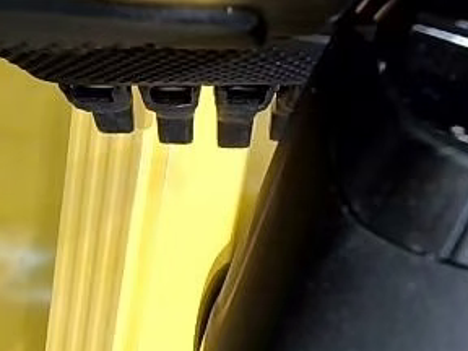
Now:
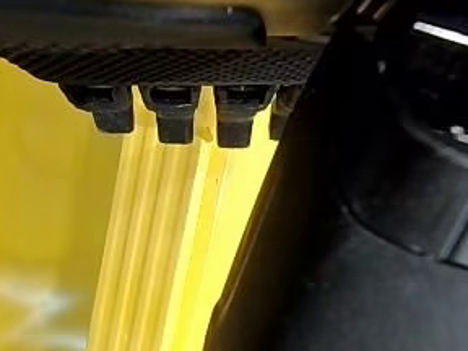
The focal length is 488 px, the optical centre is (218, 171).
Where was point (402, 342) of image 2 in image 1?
on the gripper
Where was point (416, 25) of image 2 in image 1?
on the gripper
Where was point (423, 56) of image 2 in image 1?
on the gripper
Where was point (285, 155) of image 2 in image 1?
on the gripper
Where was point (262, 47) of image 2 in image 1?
on the gripper
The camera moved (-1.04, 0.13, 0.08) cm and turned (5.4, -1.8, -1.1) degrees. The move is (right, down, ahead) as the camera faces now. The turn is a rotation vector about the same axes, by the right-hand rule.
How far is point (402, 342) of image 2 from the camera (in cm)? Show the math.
Match in image 1: it moves with the camera, so can't triangulate
Depth ≈ 6.4 cm
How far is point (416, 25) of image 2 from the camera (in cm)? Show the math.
Match in image 1: it moves with the camera, so can't triangulate
Depth ≈ 5.6 cm
